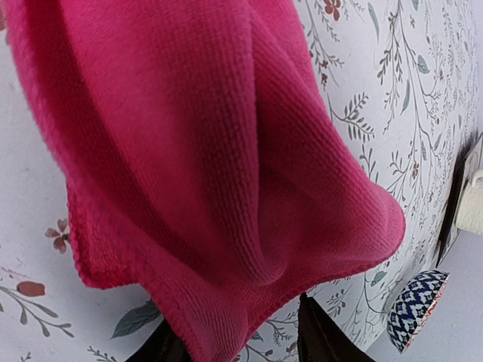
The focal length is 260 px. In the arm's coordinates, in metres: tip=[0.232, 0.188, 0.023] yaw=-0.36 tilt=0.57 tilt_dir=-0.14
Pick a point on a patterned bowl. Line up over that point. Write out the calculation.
Patterned bowl: at (415, 303)
Going straight down, the gripper lands at: (244, 308)
Error right in the image ≈ 0.199 m
Error up in the image ≈ -0.117 m
Image right, in the arm's axes = (cos(yaw), sin(yaw)) = (cos(-0.36), sin(-0.36)) = (0.936, -0.352)
Image up, in the arm's axes = (-sin(yaw), cos(yaw)) = (0.352, 0.936)
Move = error right × image right + error up × image up = 0.199 × (0.936, -0.352) + (-0.117) × (0.352, 0.936) = (0.145, -0.180) m
New position = tip + move = (0.232, 0.188) + (0.145, -0.180) = (0.377, 0.008) m
Length of the move = √(0.145² + (-0.180)²) = 0.231 m
Lined up before moving (within 0.02 m)? 0.231 ≥ 0.02, so no
